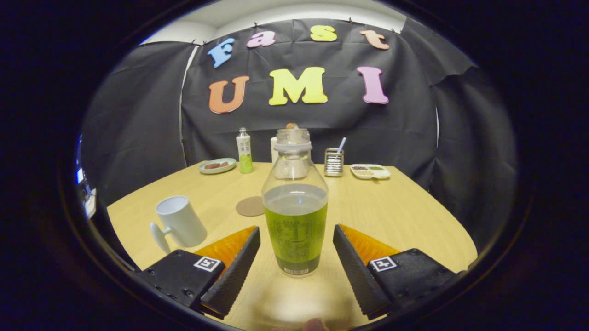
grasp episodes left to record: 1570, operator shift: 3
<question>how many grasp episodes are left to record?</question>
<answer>There are 1570 grasp episodes left to record.</answer>
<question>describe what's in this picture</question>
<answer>A fisheye view of a wooden table with a clear bottle of green liquid in front of an open gripper, a white mug, a coaster and some dishes, with colourful letters on a black curtain behind.</answer>
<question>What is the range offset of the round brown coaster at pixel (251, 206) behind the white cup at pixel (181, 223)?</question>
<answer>about 17.8 centimeters</answer>
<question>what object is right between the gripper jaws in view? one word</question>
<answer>Bottle</answer>
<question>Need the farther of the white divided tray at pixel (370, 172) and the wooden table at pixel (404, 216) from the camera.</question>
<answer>the white divided tray</answer>
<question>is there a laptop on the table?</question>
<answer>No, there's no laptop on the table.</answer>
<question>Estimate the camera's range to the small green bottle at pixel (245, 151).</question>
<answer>about 57.2 centimeters</answer>
